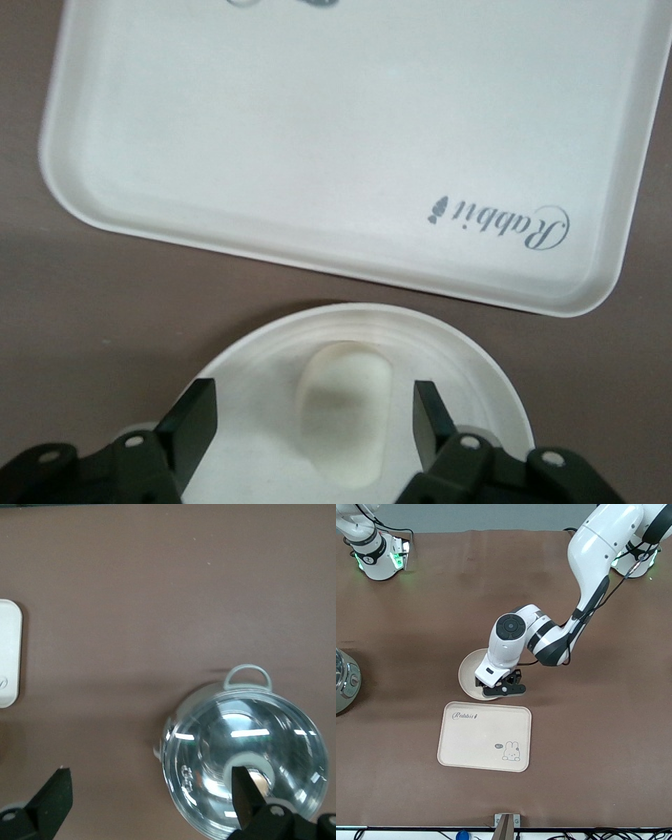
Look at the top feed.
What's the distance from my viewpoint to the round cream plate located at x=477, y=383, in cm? 21.6 centimetres
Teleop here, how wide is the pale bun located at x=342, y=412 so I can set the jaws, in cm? 4.1 centimetres
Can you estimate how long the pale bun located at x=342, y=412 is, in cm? 6.2 centimetres
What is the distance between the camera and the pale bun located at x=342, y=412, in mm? 183 millimetres
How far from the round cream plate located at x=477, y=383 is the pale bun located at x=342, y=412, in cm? 8.0 centimetres
